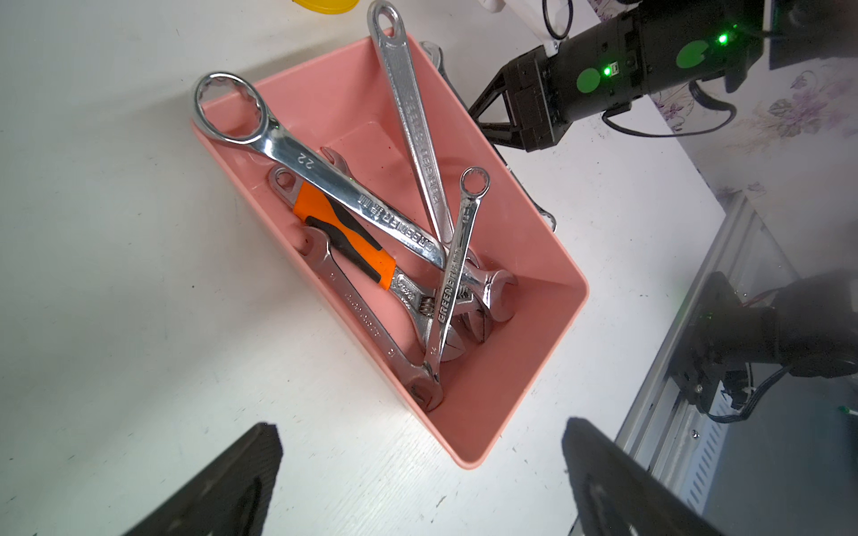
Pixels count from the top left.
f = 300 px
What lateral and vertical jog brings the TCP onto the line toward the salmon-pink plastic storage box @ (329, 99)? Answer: left: 7.1 cm, up: 9.0 cm
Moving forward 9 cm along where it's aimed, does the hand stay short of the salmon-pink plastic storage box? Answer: yes
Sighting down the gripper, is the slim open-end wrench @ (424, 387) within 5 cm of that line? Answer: no
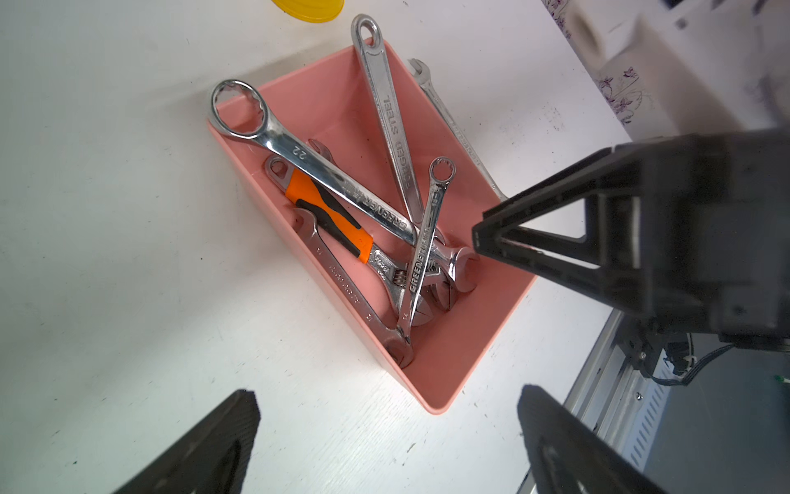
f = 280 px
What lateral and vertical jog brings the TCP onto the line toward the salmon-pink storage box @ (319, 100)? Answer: left: 6.1 cm, up: 8.4 cm
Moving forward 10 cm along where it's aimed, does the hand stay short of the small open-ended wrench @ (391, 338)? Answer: yes
